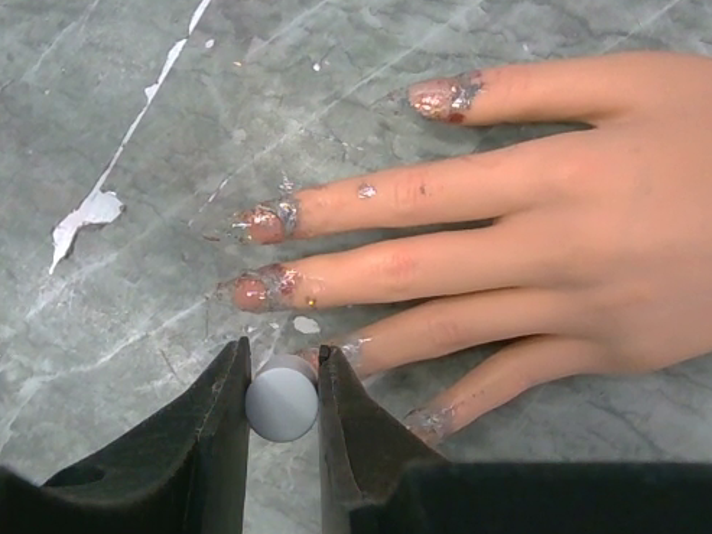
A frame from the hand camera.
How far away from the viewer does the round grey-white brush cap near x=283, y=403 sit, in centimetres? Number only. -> 13.8
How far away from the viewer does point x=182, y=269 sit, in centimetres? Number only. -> 20.4
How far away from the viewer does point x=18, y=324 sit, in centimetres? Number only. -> 20.9
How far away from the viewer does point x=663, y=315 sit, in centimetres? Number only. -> 16.6
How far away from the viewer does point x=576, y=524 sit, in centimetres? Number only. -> 3.2
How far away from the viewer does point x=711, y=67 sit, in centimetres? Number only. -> 16.7
